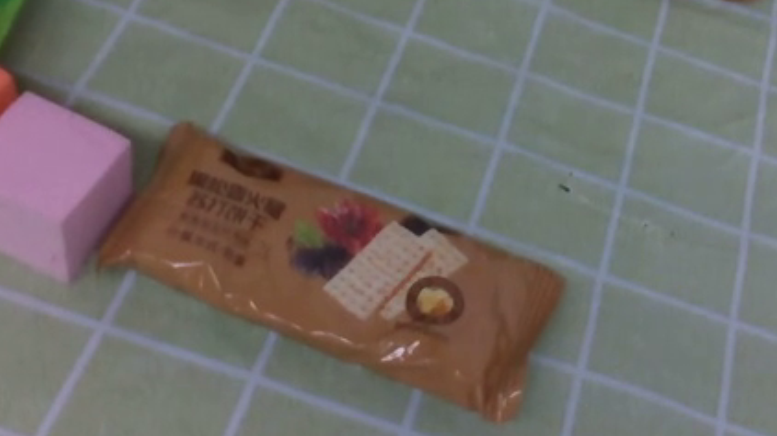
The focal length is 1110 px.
Input: Would the pink block at (45, 181) have to shift right in the image to move horizontally toward the brown biscuit packet at (299, 254)?
Output: Yes
Input: A bar sliding in from the left side of the image would reach which one last, the brown biscuit packet at (299, 254) or the pink block at (45, 181)?
Output: The brown biscuit packet
Input: Suppose the wrist-camera picture is spun 180 degrees. Of the pink block at (45, 181) or the brown biscuit packet at (299, 254), which ends up closer to the image's bottom?
Output: The pink block
